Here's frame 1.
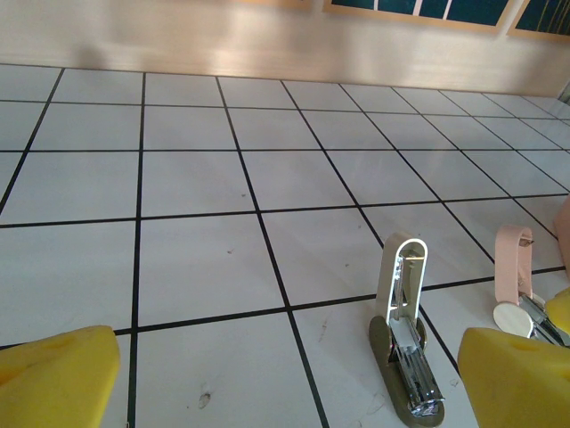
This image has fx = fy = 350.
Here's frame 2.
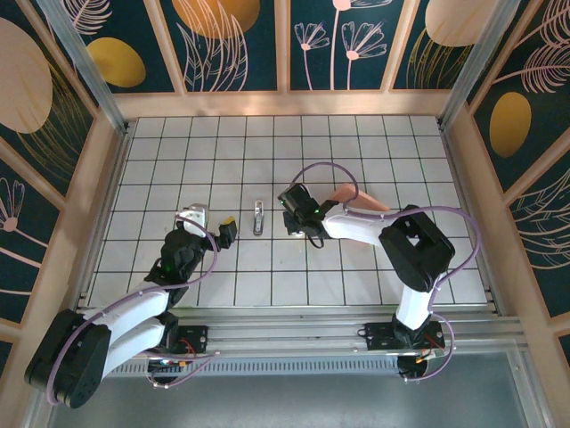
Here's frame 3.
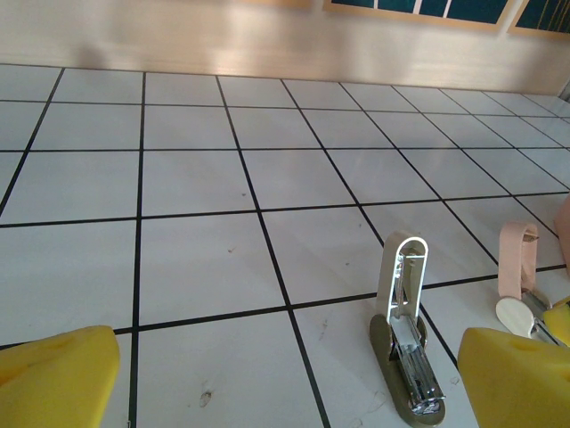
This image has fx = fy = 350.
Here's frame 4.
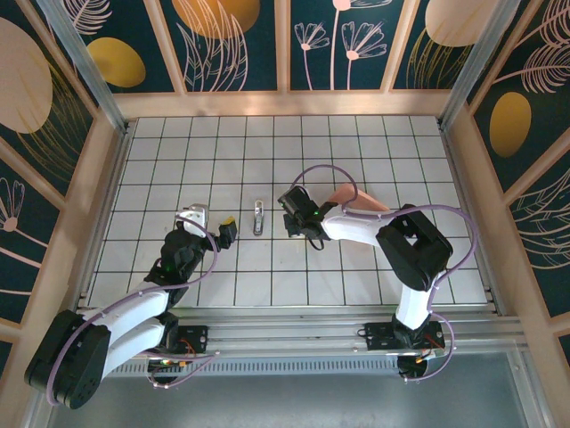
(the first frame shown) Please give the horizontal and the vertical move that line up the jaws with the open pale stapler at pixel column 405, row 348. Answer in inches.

2.9 right and 3.7 down

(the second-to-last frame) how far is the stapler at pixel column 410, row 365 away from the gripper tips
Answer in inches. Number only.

5.8

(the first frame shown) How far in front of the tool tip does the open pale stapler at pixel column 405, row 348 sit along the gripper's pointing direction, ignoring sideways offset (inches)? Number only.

3.5

